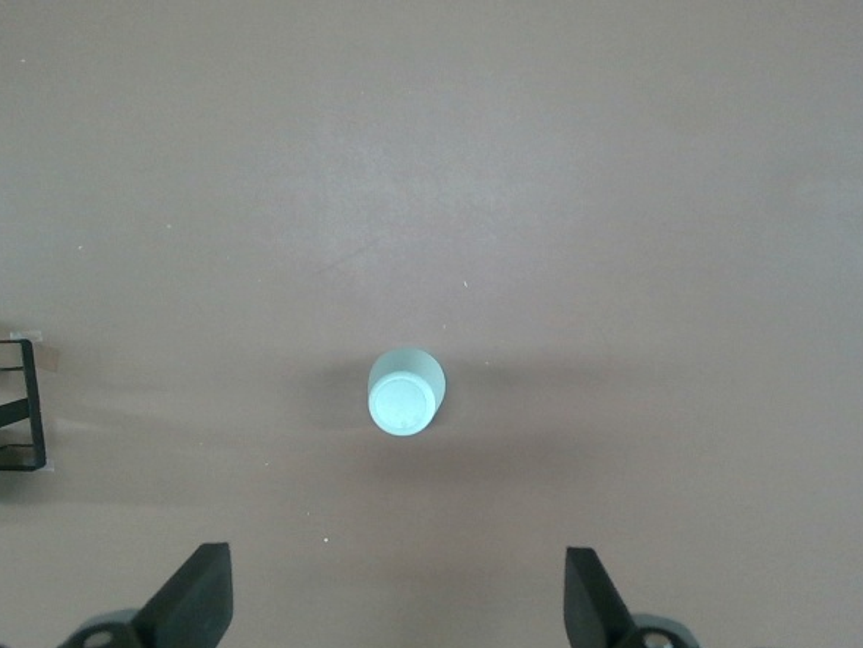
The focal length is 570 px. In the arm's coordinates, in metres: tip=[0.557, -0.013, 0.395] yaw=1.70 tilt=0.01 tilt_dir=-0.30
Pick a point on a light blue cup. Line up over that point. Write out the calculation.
Light blue cup: at (406, 377)
Spot straight below the gripper: (426, 377)
Error right in the picture ≈ -0.016 m
Error up in the picture ≈ 0.003 m
Picture right, in the arm's axes = (cos(yaw), sin(yaw)) = (cos(1.70), sin(1.70)) = (-0.129, 0.992)
Picture up, in the arm's axes = (-sin(yaw), cos(yaw)) = (-0.992, -0.129)
Move = error right · picture right + error up · picture up = -0.016 · (-0.129, 0.992) + 0.003 · (-0.992, -0.129) = (-0.001, -0.016) m
New position = tip + move = (0.557, -0.013) + (-0.001, -0.016) = (0.556, -0.029) m
Length of the move = √((-0.001)² + (-0.016)²) = 0.016 m
Already lined up (within 0.02 m)? 0.016 < 0.02, so yes
